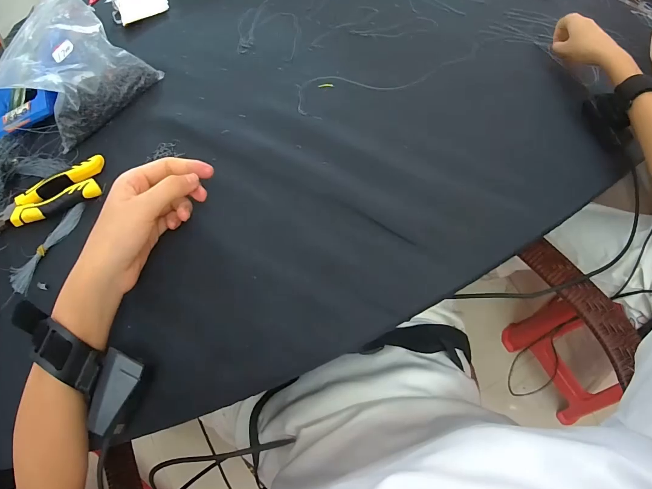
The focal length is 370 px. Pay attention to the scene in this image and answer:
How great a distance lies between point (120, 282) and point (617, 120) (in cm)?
48.8

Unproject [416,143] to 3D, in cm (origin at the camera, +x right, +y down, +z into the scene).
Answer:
(8.3, -9.3, 32.8)

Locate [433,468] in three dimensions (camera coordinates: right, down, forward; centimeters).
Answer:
(6.3, 14.6, 19.8)

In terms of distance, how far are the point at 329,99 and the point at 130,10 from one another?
1.570 feet

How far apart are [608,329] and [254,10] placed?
63.0 cm

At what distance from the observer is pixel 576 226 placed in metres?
0.570

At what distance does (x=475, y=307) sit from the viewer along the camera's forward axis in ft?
3.294

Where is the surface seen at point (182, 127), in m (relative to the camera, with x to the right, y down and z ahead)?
(-0.156, -0.120, 0.360)

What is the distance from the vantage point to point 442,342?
16.87 inches

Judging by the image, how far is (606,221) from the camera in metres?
0.531

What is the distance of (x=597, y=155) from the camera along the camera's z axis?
308 mm

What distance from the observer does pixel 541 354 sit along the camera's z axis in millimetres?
798

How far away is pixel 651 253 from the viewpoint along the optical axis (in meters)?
0.440

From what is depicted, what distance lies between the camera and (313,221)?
0.293 m

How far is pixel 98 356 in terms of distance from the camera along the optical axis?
0.727ft

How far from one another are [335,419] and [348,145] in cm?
26.8

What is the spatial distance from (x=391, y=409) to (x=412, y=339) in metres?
0.103
